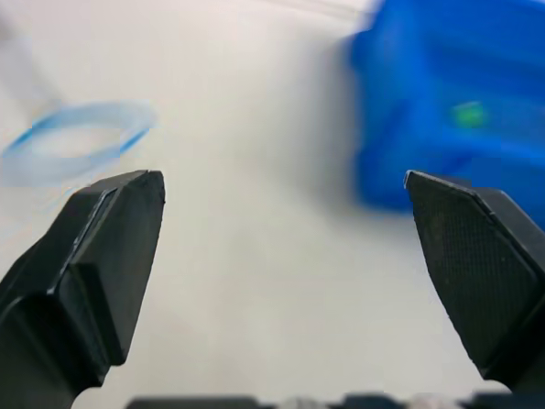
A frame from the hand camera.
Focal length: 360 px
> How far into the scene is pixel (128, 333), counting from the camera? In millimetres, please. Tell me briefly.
Depth: 71 millimeters.
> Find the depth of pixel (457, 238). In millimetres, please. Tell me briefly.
76 millimeters.
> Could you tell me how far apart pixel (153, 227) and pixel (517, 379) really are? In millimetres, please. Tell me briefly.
approx 81 millimeters
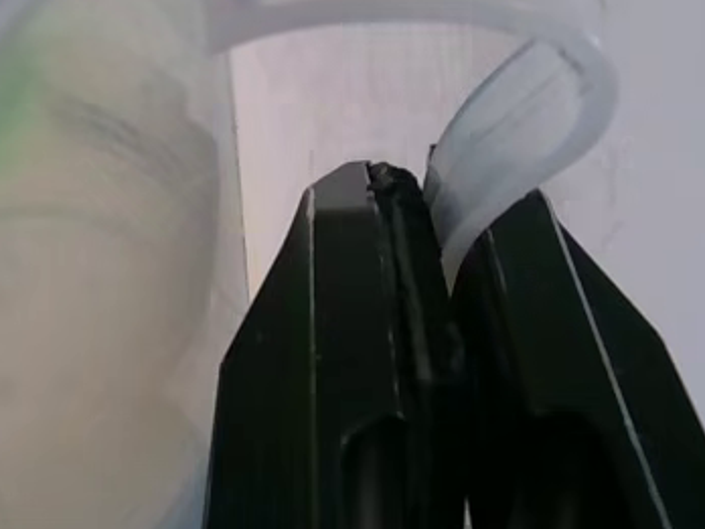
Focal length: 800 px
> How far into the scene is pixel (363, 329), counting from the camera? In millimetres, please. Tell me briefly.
Depth: 64 millimeters.
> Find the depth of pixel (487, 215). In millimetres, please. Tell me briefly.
72 millimeters.
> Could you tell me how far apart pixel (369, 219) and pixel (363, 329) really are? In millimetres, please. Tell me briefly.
approx 12 millimeters
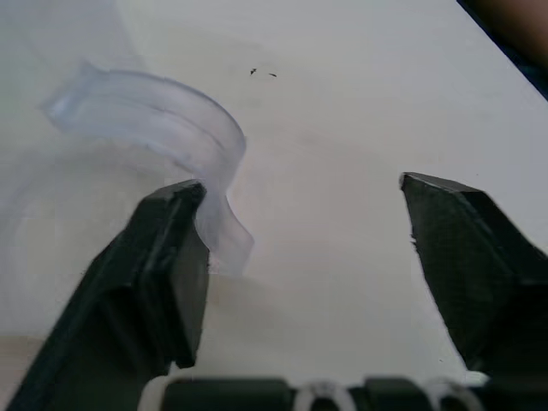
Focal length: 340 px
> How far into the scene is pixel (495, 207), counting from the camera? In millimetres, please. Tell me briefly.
Depth: 68 millimeters.
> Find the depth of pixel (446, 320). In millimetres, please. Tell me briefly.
76 millimeters.
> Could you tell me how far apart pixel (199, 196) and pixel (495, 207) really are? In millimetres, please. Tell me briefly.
approx 66 millimeters
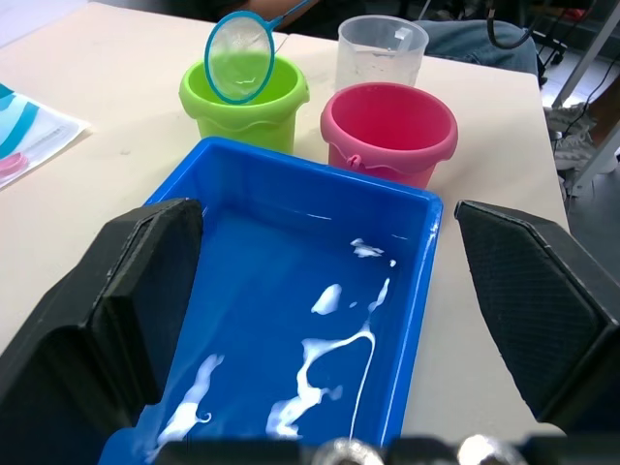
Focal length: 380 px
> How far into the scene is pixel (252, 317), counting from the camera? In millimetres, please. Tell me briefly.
Depth: 278 millimeters.
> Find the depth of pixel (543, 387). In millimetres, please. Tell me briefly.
68 millimeters.
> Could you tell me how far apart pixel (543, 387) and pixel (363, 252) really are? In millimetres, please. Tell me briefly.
approx 245 millimeters
